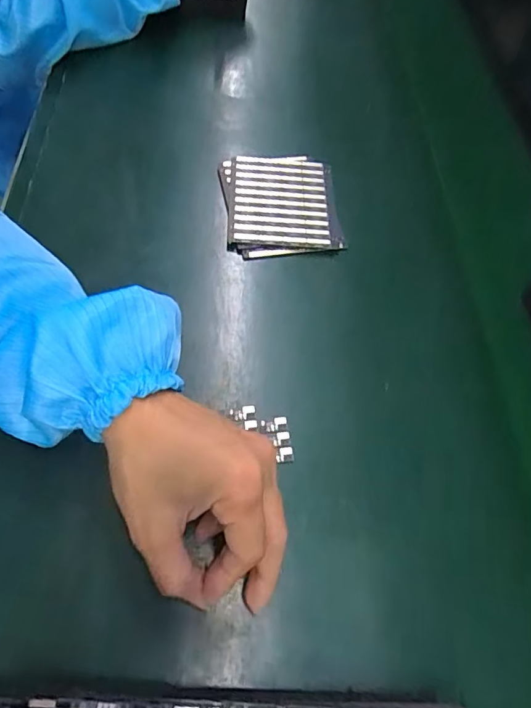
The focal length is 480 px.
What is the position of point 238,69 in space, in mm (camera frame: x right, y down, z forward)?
(-29, -313, 502)

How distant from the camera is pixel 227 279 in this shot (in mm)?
371

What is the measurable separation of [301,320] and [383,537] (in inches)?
6.07

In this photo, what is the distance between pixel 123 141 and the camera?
424 mm

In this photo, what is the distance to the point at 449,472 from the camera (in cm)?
33.7

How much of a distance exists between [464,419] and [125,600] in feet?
0.81

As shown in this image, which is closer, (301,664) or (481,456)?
(301,664)

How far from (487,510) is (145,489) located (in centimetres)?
22.3

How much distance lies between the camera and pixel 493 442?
348 millimetres

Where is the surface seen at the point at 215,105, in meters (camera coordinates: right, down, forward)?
(-0.052, -0.256, 0.473)

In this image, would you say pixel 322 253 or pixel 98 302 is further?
pixel 322 253

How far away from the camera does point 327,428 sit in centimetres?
33.6

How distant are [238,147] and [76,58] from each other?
0.731 ft

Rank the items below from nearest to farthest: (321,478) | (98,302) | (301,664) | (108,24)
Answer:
1. (98,302)
2. (301,664)
3. (321,478)
4. (108,24)

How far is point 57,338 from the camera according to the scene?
0.788 feet

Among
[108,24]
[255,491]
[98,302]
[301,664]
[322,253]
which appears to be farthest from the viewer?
[108,24]

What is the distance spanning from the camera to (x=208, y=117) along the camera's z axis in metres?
0.46

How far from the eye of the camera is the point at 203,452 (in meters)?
0.23

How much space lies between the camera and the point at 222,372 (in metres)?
0.34

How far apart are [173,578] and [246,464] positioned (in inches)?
2.73

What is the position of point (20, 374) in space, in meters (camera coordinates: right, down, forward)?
(-0.134, 0.010, 0.259)

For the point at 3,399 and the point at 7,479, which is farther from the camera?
the point at 7,479

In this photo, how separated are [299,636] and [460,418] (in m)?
0.17
